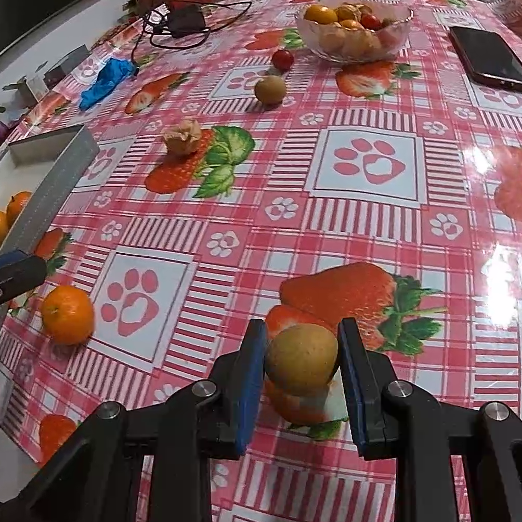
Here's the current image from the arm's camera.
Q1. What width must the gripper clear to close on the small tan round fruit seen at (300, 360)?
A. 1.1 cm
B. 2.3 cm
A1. B

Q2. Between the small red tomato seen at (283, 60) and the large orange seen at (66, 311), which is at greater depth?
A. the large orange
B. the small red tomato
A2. B

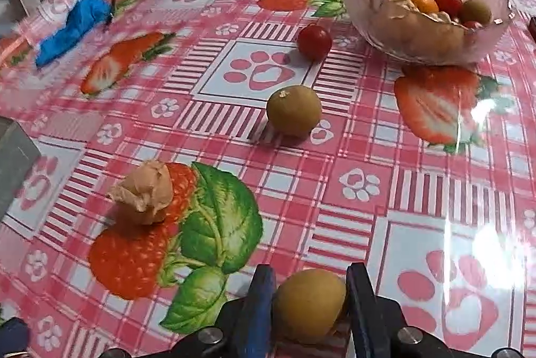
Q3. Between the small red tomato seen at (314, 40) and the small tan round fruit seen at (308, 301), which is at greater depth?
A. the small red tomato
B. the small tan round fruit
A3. A

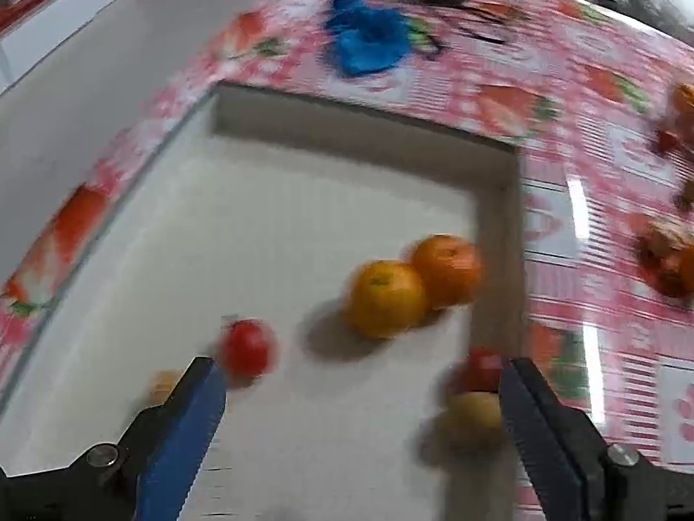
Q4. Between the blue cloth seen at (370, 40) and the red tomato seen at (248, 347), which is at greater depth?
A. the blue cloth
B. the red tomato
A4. A

